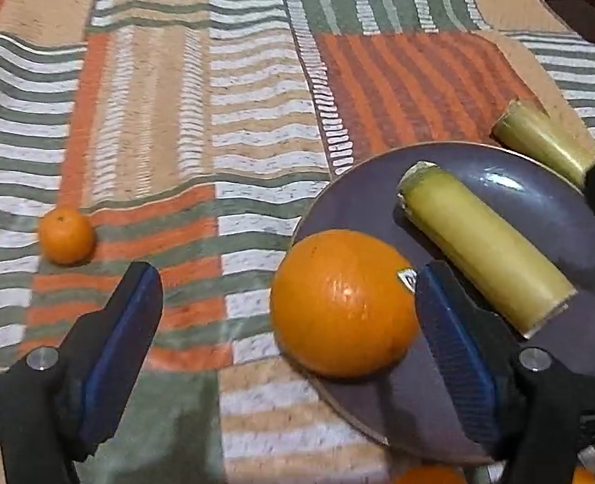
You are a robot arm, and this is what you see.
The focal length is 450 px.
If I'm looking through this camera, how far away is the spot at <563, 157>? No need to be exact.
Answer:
~26 centimeters
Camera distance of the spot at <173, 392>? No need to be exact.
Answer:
~20 centimeters
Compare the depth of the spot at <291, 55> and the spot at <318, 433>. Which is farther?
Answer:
the spot at <291, 55>
